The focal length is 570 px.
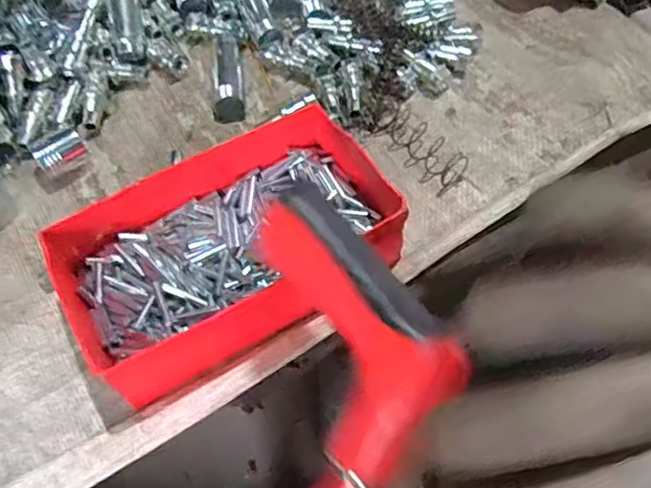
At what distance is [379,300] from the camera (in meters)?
0.244

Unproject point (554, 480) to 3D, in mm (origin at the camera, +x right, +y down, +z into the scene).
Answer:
(59, 61, 147)

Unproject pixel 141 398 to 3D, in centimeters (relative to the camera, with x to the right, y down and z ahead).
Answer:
(-10.0, 8.4, 31.0)

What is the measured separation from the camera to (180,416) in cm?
32.2

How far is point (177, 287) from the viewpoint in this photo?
338mm

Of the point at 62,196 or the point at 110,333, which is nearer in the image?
the point at 110,333

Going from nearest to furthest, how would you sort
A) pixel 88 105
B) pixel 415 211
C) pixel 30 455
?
1. pixel 30 455
2. pixel 415 211
3. pixel 88 105

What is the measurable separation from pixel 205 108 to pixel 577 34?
0.308 m

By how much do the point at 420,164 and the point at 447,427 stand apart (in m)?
0.289

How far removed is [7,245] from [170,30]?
0.711ft

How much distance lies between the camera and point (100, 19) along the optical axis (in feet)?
1.529

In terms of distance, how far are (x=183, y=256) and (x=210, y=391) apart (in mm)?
82

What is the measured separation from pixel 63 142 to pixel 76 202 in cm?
4.2

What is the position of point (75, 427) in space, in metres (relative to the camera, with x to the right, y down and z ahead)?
(-0.142, 0.104, 0.325)

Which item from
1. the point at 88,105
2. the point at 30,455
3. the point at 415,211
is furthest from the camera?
the point at 88,105

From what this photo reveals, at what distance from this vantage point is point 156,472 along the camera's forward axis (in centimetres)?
82.1

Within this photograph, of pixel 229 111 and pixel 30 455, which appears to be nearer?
pixel 30 455

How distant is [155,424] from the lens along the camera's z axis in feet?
1.054

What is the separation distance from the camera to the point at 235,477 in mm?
879

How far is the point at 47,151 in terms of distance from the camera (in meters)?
0.395

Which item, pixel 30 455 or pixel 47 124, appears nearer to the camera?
pixel 30 455

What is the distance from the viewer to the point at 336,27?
1.542 ft

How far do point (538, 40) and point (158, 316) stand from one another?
14.74 inches
